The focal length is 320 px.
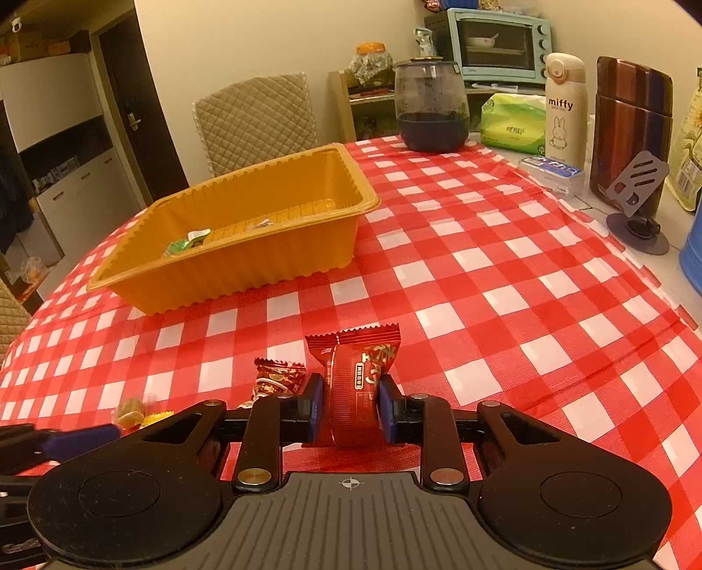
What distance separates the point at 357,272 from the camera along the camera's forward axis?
280 millimetres

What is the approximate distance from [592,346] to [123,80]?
357.7cm

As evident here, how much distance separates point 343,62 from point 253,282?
1261mm

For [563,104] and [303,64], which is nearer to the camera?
[563,104]

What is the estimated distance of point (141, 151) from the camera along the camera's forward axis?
2447 mm

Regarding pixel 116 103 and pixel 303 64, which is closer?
pixel 303 64

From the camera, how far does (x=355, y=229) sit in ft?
0.83

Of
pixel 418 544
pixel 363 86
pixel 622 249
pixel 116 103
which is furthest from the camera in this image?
pixel 116 103

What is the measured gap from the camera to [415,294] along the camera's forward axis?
248 millimetres

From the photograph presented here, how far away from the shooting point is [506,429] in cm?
7.2

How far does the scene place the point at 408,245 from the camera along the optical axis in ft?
0.97

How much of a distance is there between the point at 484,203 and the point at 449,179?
8.7 cm

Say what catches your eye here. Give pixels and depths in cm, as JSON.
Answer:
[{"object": "red pack", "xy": [356, 377], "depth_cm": 13.2}]

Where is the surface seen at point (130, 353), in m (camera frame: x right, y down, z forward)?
(-0.205, 0.047, 0.253)

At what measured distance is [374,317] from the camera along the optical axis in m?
0.24

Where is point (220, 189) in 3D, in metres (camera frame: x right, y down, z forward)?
(-0.170, -0.147, 0.384)

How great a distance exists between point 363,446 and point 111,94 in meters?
3.53

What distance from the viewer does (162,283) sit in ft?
0.83
